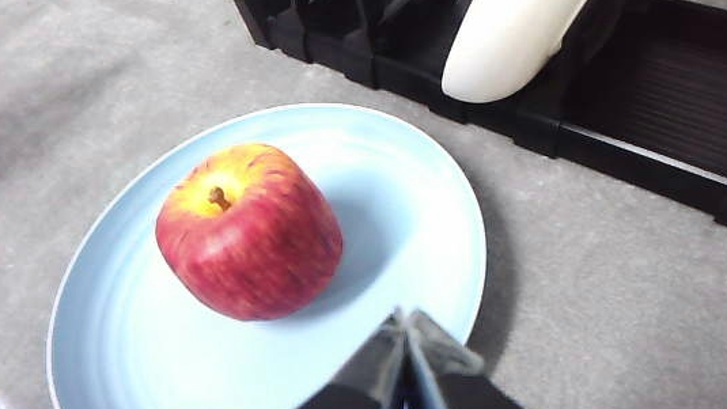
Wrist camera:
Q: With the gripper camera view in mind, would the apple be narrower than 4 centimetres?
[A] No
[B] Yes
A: [A] No
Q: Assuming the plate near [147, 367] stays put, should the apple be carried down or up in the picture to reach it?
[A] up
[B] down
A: [B] down
